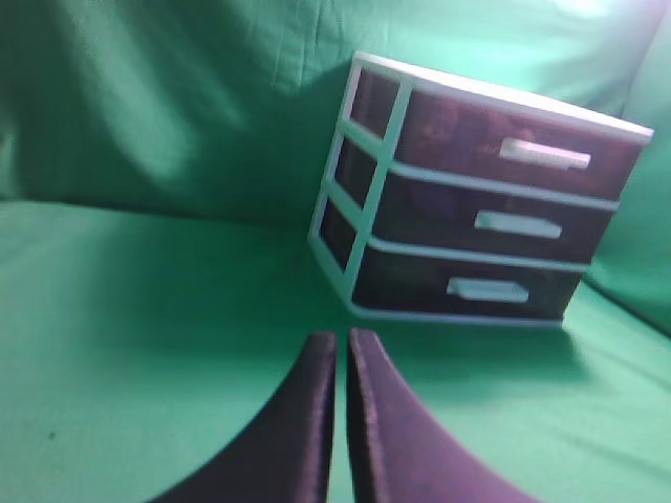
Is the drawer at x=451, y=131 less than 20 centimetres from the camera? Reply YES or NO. NO
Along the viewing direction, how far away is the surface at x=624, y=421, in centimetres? The surface at x=624, y=421 sits about 55.7 centimetres away.
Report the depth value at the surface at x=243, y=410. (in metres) Depth: 0.433 metres.
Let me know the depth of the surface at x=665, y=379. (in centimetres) The camera is 67.2 centimetres from the surface at x=665, y=379.
